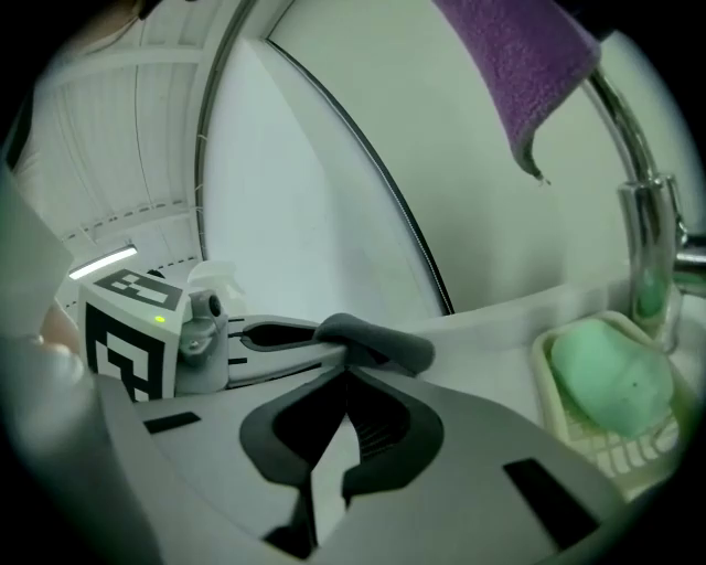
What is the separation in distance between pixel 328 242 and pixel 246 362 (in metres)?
0.216

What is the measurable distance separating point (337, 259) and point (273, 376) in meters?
0.204

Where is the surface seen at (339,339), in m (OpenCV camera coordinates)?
(-0.009, 0.046, 0.137)

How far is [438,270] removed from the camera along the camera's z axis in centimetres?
33.8

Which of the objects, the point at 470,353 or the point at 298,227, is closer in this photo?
the point at 470,353

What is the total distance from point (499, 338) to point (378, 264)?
17.7cm

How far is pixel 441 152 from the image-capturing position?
0.246 m

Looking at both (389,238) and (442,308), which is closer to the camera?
(389,238)

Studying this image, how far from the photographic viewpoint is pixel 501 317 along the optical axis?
0.119 m

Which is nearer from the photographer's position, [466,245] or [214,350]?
[214,350]

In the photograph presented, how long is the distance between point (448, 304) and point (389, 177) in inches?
12.44

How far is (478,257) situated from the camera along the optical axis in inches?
10.65

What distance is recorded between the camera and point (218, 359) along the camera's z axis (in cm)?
9.5

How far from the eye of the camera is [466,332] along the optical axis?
0.142 meters

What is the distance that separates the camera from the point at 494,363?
110 millimetres

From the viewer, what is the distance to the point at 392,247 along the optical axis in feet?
0.941

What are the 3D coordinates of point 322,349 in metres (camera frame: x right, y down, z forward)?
(-0.022, 0.052, 0.129)
